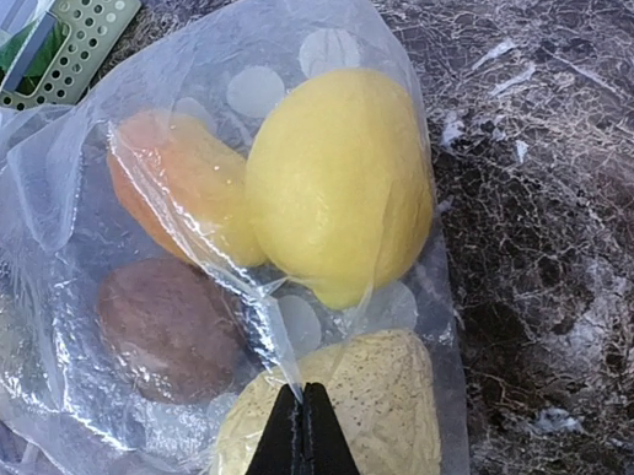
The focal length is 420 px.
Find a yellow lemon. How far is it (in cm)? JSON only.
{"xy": [336, 174], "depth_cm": 12.2}
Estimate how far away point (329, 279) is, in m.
0.126
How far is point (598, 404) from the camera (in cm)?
10.5
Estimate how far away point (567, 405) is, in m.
0.111
